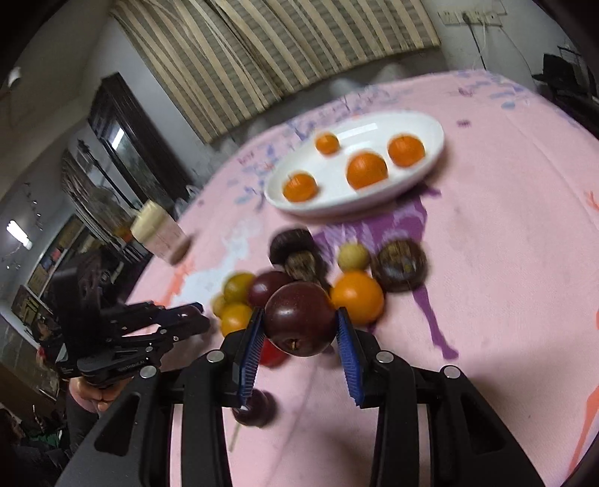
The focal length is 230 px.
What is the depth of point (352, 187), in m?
0.222
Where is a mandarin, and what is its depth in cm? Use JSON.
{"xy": [367, 168], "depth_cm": 20.4}
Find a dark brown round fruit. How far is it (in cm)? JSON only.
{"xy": [300, 323], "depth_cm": 10.2}
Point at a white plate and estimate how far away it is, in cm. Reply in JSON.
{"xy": [371, 132], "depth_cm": 32.7}
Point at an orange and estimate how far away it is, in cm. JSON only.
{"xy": [356, 291], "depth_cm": 13.9}
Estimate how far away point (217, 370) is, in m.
0.068
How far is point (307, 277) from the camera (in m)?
0.191
